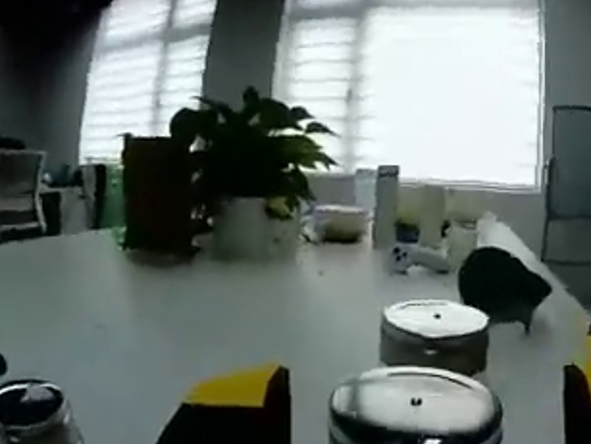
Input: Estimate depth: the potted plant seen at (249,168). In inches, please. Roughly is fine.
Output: 35 inches.
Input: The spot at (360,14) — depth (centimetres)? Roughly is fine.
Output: 240 centimetres.
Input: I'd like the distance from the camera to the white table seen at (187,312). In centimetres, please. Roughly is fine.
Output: 54 centimetres.
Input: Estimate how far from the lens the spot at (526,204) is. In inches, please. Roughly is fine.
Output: 78 inches.
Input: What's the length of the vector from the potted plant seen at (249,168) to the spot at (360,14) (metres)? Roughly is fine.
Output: 2.02 metres.
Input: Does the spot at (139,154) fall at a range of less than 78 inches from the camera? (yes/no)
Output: Yes.
